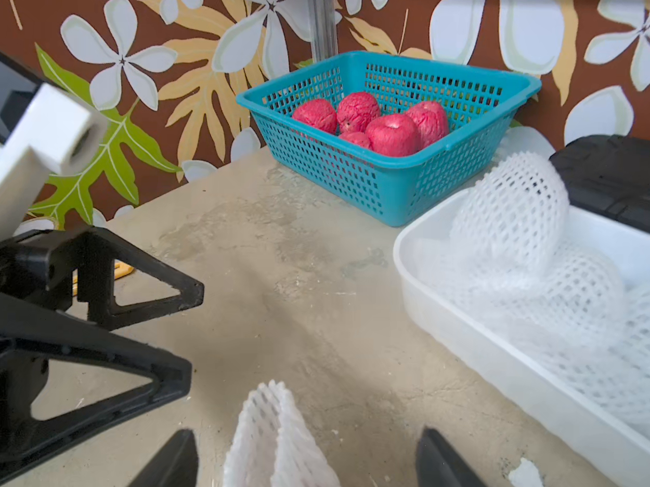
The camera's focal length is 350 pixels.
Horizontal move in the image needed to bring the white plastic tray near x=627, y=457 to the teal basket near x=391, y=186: left.
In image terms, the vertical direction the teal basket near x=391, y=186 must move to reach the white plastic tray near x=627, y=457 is down.
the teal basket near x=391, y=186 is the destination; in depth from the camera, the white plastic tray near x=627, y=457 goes farther
